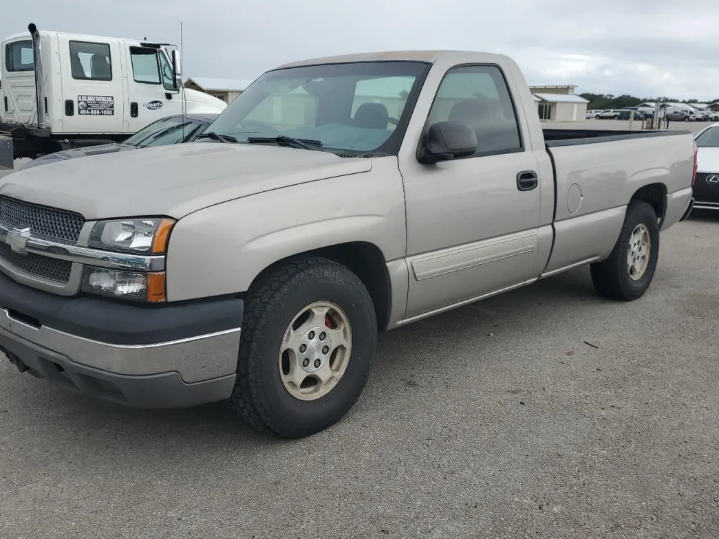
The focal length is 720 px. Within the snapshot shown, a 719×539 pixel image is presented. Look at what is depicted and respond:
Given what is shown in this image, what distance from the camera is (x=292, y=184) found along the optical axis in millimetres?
3165

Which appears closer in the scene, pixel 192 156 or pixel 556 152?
pixel 192 156

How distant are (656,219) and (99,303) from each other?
4.70 m

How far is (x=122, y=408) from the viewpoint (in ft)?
12.1

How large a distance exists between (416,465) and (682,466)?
1157mm

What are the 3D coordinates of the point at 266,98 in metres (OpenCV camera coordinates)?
(-0.59, -1.09, 4.54)

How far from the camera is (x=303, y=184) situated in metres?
3.21

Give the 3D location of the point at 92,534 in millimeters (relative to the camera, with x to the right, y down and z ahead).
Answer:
(-977, 970, 2614)

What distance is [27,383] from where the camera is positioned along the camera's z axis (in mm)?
3935

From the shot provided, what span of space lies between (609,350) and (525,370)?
29.1 inches

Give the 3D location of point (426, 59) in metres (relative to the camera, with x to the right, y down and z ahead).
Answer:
(0.38, -1.20, 4.11)

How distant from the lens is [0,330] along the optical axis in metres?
3.23

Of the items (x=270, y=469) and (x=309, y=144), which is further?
(x=309, y=144)

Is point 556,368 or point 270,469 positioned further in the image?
point 556,368

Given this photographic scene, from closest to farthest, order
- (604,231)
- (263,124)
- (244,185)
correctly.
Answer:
(244,185)
(263,124)
(604,231)

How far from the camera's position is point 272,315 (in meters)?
3.03

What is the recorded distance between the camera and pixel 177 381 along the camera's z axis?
2839 mm

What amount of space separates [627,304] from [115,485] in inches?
168

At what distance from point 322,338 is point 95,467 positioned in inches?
44.8

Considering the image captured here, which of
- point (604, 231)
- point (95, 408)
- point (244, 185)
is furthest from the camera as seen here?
point (604, 231)

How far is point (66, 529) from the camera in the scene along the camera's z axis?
2.64 meters

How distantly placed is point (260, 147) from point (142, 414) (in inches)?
60.3

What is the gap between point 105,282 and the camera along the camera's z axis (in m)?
2.83
